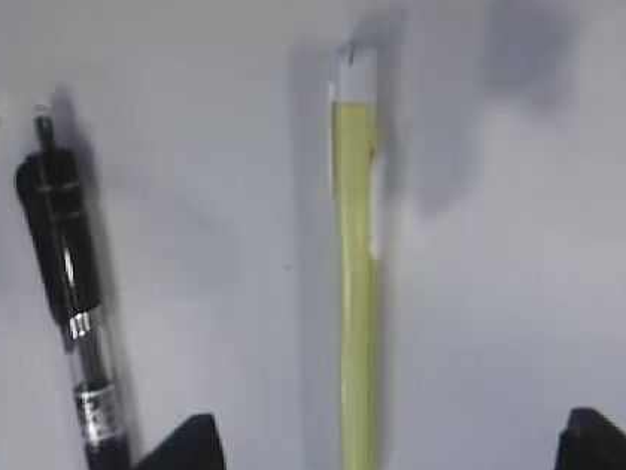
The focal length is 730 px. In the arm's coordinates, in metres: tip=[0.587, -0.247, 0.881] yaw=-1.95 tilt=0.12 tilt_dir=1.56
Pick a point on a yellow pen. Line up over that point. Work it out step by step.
Yellow pen: pixel (353, 136)
Going straight down, the gripper lands at: (412, 235)
Gap right in the image ≈ -0.014 m
Gap up in the image ≈ 0.030 m
Image right, in the arm's axes = (cos(yaw), sin(yaw)) = (cos(-1.95), sin(-1.95)) = (-0.370, -0.929)
Image up, in the arm's axes = (-sin(yaw), cos(yaw)) = (0.929, -0.370)
Move = gap right · image right + gap up · image up = -0.014 · (-0.370, -0.929) + 0.030 · (0.929, -0.370) = (0.033, 0.002) m
Goal = tip + move = (0.587, -0.247) + (0.033, 0.002) = (0.620, -0.245) m
Length of the move = √(0.033² + 0.002²) = 0.033 m
Already lined up (within 0.02 m)? 0.033 ≥ 0.02, so no
